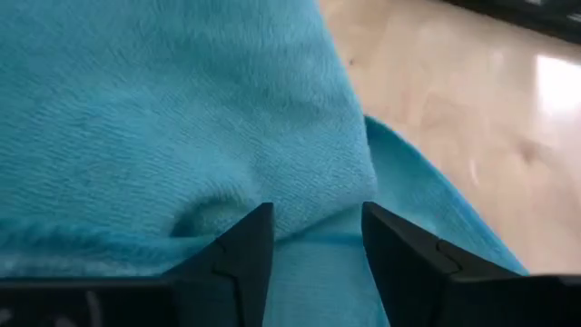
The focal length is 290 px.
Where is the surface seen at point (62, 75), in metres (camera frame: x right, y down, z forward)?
(-0.085, -0.033, 0.107)

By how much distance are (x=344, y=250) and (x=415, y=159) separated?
0.207ft

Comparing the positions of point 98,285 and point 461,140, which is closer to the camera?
point 98,285

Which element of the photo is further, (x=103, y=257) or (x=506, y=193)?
(x=506, y=193)

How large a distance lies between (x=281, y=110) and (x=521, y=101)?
8.51 inches

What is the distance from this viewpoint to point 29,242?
0.087 m

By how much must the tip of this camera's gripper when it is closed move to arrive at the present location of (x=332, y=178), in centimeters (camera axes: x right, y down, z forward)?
(0.7, -1.4, 1.3)

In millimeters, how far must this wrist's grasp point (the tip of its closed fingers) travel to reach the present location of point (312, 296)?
31

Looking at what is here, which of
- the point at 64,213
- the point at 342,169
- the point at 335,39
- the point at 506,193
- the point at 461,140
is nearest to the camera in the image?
the point at 64,213

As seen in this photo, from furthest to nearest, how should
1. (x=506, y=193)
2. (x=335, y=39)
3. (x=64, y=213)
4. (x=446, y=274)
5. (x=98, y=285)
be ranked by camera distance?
(x=335, y=39)
(x=506, y=193)
(x=64, y=213)
(x=446, y=274)
(x=98, y=285)

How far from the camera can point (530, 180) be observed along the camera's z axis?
17.6 centimetres

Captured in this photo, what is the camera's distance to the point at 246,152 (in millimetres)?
120

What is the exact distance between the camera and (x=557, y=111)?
231mm

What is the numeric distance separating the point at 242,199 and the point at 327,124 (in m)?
0.051

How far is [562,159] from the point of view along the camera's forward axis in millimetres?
193

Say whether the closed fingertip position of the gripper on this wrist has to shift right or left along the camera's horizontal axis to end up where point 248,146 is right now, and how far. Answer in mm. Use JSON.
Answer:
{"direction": "left", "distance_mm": 28}

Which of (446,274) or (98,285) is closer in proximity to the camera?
(98,285)

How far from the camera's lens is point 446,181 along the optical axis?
144 mm

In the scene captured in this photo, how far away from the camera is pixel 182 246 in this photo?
9.7 cm

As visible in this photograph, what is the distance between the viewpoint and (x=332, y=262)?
0.120m

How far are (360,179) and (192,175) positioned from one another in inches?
2.73

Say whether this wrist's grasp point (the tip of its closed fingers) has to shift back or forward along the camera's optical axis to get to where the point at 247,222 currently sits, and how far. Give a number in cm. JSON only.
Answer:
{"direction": "back", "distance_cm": 2.4}

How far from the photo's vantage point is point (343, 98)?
0.138 metres

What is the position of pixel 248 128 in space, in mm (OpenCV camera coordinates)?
(-19, -16, 124)

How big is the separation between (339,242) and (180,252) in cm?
6.4

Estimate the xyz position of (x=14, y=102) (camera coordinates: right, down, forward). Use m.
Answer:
(-0.096, -0.022, 0.100)

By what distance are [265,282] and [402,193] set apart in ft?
0.284
